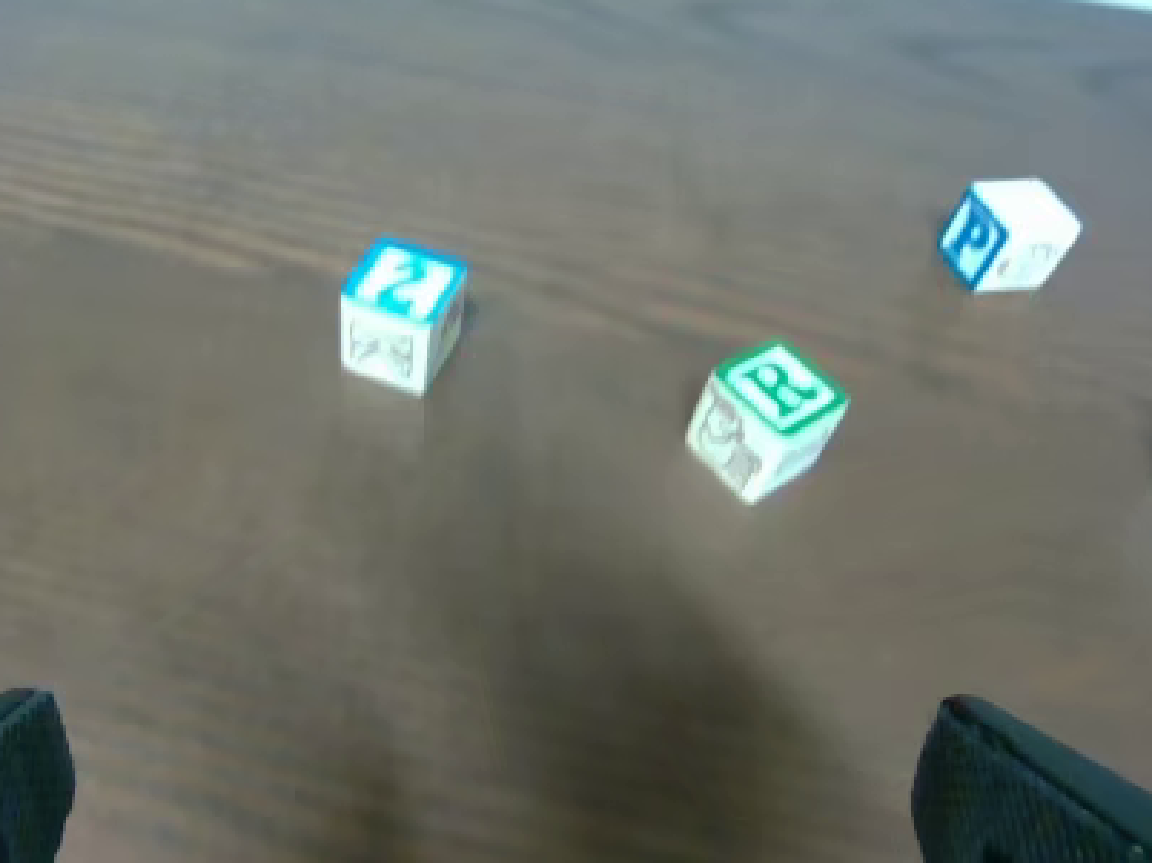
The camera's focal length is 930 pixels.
### The white block @ (1010,233) — how wide is it in reality?
[a] 9cm
[b] 4cm
[c] 17cm
[b] 4cm

